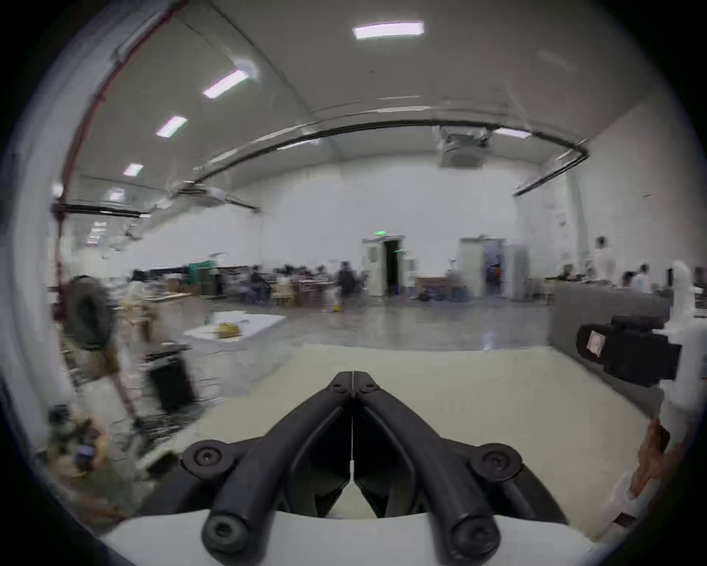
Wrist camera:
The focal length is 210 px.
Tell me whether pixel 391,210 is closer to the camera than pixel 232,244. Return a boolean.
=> True
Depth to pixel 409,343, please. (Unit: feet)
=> 9.7 ft.
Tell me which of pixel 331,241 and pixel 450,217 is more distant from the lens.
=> Pixel 331,241.
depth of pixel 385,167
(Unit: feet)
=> 23.1 ft.
